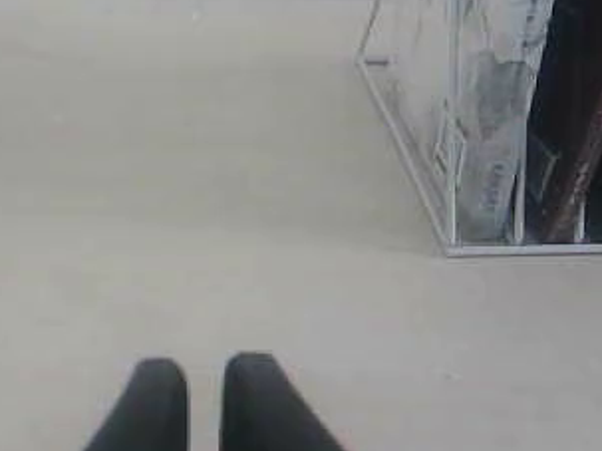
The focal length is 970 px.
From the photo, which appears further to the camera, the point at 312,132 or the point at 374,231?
the point at 312,132

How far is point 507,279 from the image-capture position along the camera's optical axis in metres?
0.46

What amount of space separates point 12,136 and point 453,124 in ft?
0.74

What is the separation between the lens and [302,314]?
1.366ft

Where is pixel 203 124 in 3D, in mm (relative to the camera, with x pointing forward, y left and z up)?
(536, 54, 56)

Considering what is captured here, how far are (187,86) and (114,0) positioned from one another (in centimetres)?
12.3

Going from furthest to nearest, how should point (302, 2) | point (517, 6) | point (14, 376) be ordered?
1. point (302, 2)
2. point (517, 6)
3. point (14, 376)

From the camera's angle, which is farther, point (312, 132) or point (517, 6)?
point (312, 132)

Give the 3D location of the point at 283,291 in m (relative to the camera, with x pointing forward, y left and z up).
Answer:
(0.428, 0.008, -0.029)

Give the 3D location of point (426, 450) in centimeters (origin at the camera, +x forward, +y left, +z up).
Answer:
(36.3, -4.5, -8.1)

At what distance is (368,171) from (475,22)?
0.10 m

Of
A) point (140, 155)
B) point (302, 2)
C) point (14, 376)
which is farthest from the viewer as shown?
point (302, 2)

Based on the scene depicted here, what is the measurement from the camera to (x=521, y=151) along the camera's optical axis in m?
0.46

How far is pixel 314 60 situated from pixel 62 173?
0.20 m

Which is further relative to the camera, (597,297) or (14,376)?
(597,297)

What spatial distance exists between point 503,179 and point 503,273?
0.04m

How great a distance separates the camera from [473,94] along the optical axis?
0.46 metres

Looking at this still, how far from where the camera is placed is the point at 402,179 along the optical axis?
0.51 metres

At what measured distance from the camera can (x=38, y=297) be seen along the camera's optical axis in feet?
1.34

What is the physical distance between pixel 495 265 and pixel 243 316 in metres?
0.13

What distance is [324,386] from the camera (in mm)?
382

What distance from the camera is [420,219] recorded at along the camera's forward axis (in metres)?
0.48

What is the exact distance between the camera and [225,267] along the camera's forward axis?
437 mm
